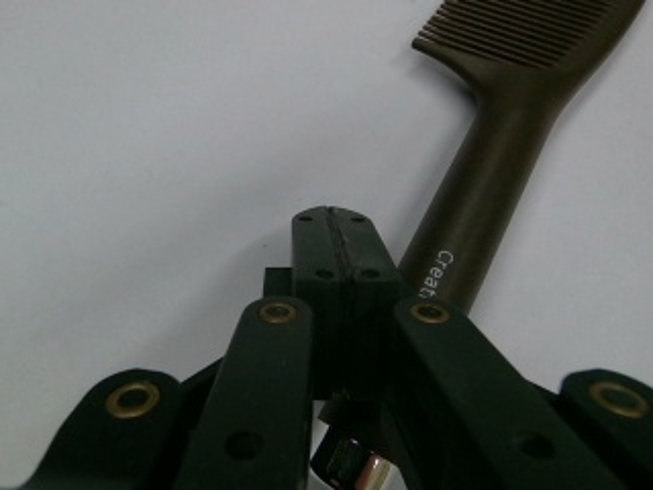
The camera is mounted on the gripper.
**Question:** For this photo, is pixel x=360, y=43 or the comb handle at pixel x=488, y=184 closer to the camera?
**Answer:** The comb handle at pixel x=488, y=184 is in front.

